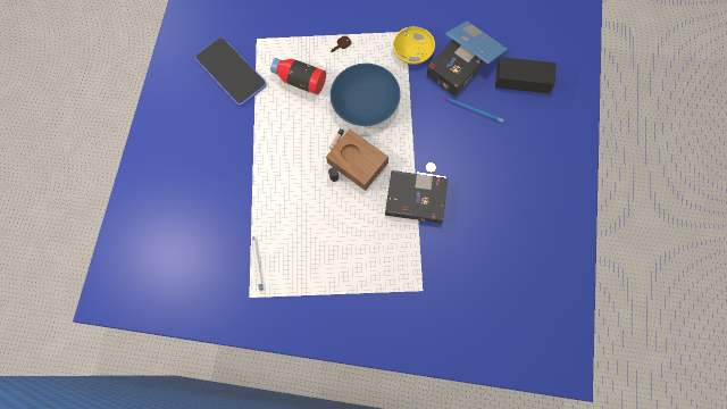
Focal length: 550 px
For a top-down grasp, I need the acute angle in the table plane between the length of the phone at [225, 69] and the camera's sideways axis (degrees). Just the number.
48

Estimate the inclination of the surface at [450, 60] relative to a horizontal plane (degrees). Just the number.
0

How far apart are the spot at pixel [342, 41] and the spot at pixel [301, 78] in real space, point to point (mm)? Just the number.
141

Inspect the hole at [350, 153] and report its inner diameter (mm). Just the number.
36

